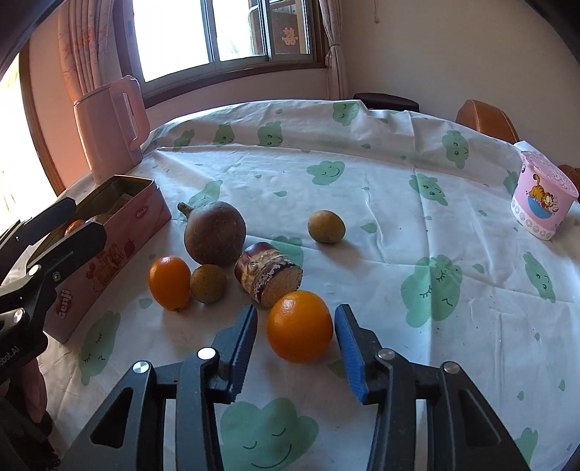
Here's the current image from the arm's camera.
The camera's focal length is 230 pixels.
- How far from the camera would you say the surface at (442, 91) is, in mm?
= 1458
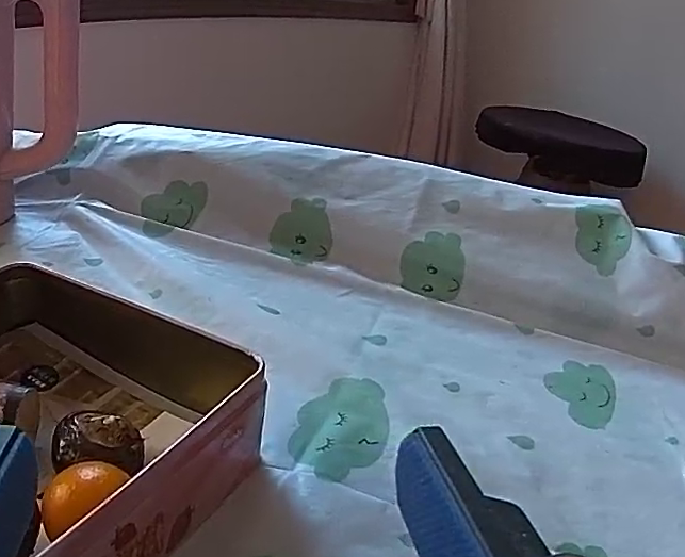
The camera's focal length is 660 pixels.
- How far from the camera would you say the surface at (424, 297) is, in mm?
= 416
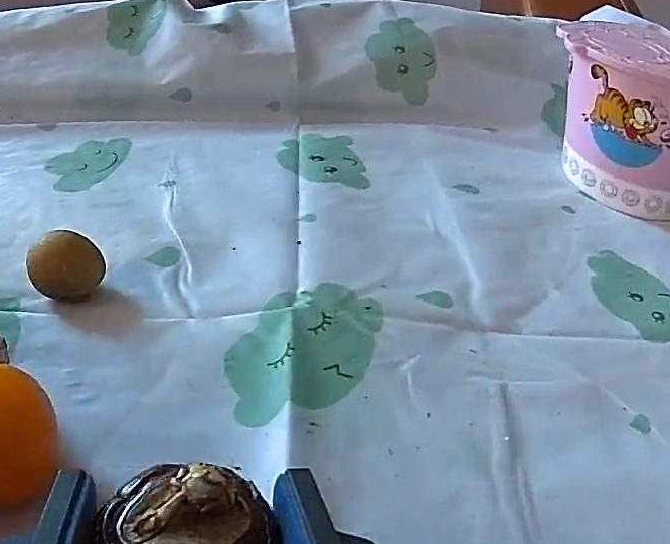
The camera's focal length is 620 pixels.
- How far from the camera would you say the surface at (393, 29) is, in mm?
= 378
